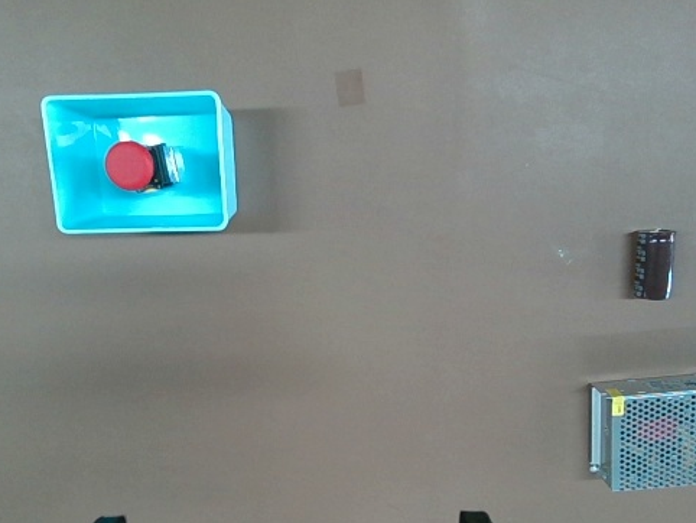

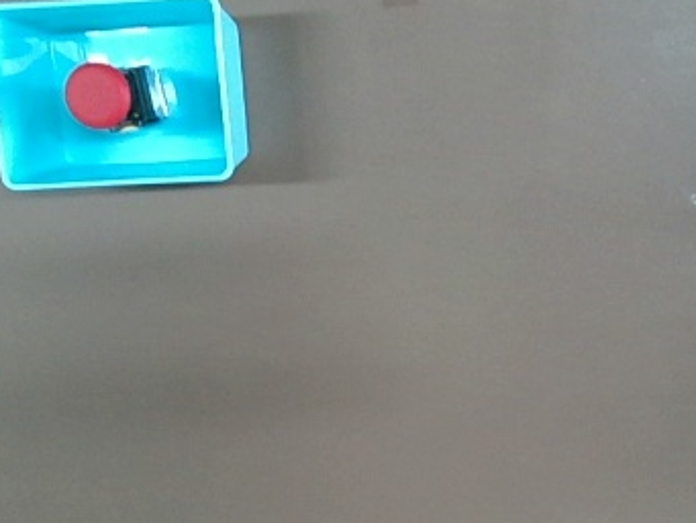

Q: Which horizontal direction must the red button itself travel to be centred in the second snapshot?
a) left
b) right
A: b)
